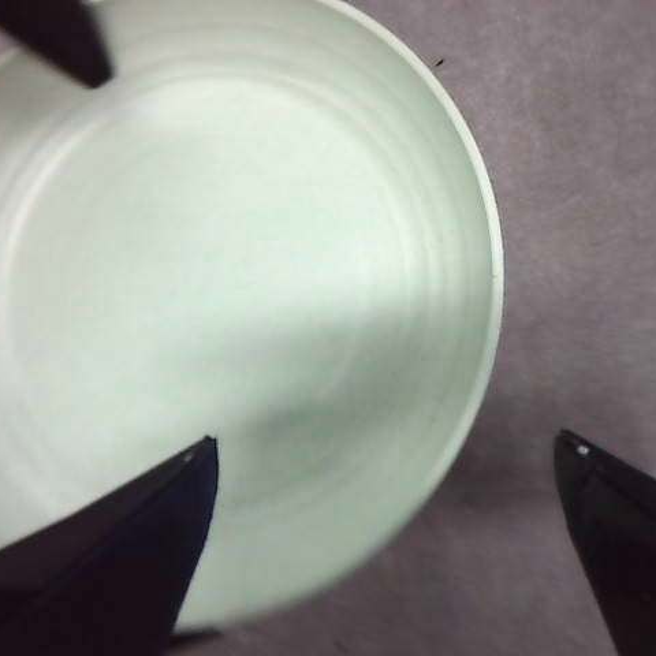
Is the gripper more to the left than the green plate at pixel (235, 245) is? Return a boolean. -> false
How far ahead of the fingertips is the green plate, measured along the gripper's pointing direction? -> 4.1 inches
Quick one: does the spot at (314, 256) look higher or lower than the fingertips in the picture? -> higher
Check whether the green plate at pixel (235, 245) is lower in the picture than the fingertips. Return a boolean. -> false
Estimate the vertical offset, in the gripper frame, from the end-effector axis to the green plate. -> 0.9 inches up
